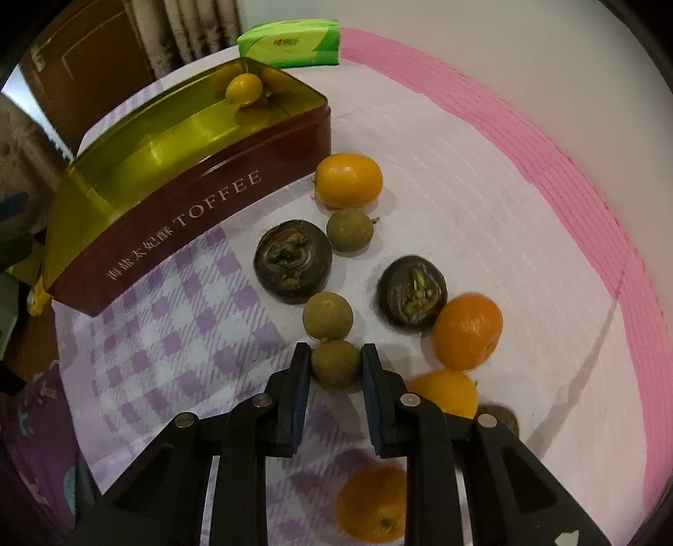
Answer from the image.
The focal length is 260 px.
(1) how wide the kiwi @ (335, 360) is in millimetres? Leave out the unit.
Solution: 21
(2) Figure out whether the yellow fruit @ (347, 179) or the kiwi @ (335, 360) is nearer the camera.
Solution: kiwi
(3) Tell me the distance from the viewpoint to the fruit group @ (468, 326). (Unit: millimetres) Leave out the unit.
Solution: 100
